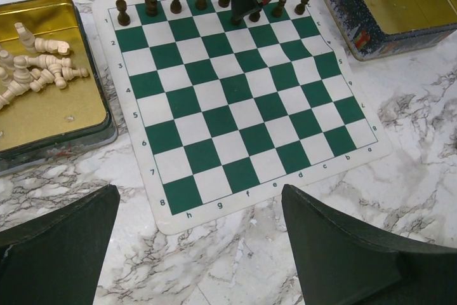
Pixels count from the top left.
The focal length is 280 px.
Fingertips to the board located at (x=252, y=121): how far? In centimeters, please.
Measured at the fingertips, my distance to the board is 22.8 cm.

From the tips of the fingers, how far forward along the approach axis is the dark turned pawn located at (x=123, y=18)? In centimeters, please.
Looking down the gripper's axis, the fingertips are behind the dark turned pawn located at (x=123, y=18) by 29.7 cm.

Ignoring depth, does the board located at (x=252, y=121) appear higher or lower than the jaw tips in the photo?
In the photo, the board located at (x=252, y=121) appears higher than the jaw tips.

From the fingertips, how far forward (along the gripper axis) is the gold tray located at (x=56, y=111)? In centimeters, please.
Moving straight along its axis, the tool tip reaches the level of the gold tray located at (x=56, y=111) after 16.7 cm.

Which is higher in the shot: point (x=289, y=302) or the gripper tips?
In the shot, the gripper tips appear higher than point (x=289, y=302).

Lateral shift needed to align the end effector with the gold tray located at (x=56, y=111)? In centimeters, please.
Laterally, the gold tray located at (x=56, y=111) lies away from the gripper tips by 17.6 cm to the left.

